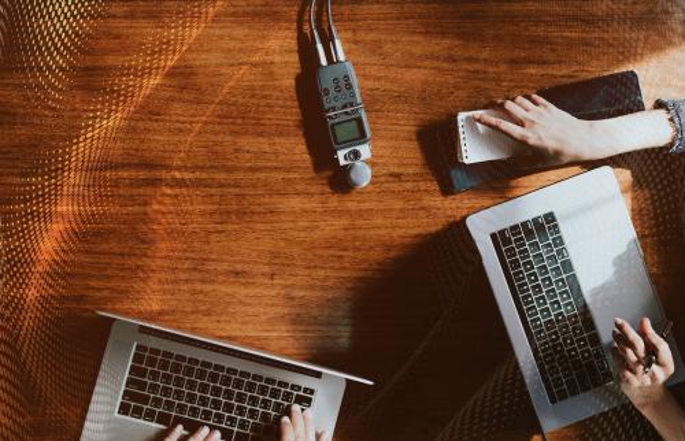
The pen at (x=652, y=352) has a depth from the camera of 1.56 m.
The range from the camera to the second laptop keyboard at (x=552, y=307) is 1.57 m.
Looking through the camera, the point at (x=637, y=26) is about 1.61 m away.
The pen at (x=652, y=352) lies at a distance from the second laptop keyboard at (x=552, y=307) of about 0.16 m.
